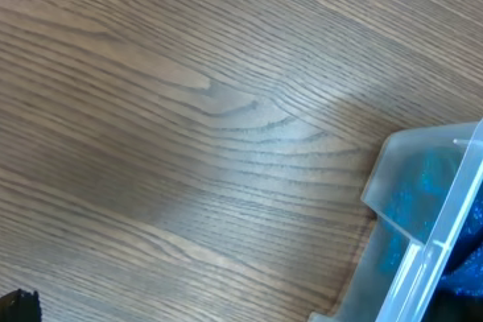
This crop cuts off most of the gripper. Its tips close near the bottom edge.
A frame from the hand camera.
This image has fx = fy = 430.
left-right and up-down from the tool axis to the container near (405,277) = Right: 3.5 in; down: 3.4 in
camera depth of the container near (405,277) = 9.2 in
